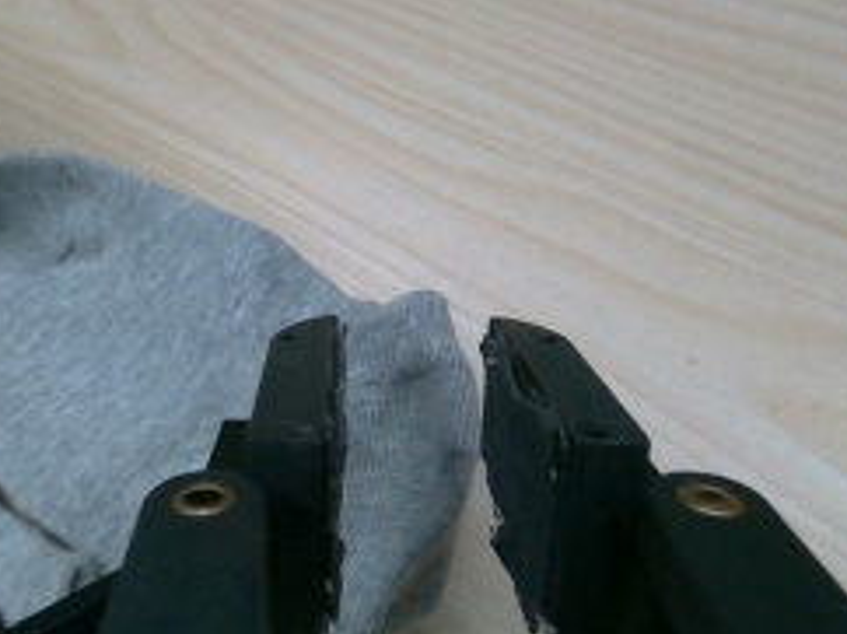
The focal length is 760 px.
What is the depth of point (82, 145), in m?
0.215
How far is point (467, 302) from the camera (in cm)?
17.4
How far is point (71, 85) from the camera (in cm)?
23.0
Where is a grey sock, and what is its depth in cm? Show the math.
Location: (75, 334)
Opposite edges: (74, 544), (290, 246)
Size in pixels = sqrt((290 - 74)**2 + (544 - 246)**2) = 368 px
Actual size ~ 7.9 cm
Depth = focal length * actual size / size in pixels = 760 * 7.9 / 368 = 16.3 cm
